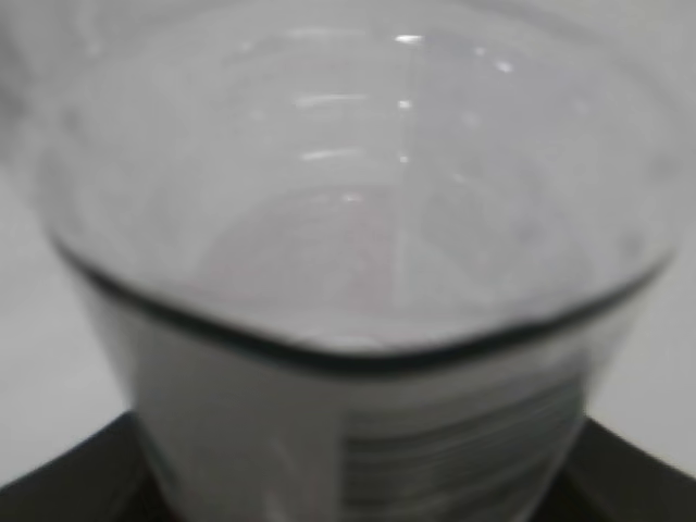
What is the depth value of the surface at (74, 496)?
63 mm
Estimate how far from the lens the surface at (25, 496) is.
63 mm
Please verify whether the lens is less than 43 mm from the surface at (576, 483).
No
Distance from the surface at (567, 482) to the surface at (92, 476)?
59 mm
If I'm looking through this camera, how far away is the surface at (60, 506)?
61 mm
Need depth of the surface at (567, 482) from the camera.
66 mm
